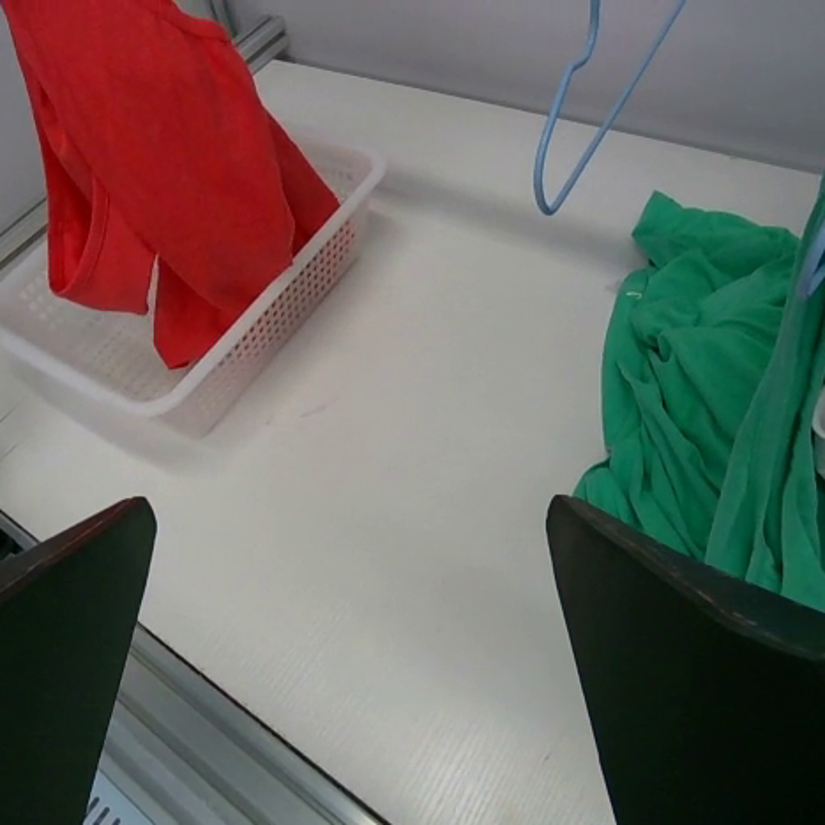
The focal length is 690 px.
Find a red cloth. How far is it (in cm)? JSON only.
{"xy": [168, 159], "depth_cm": 46.5}
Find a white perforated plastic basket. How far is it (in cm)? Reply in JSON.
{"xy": [94, 354], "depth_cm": 71.4}
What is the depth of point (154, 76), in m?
0.433
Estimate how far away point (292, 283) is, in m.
0.609
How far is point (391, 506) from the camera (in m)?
0.559
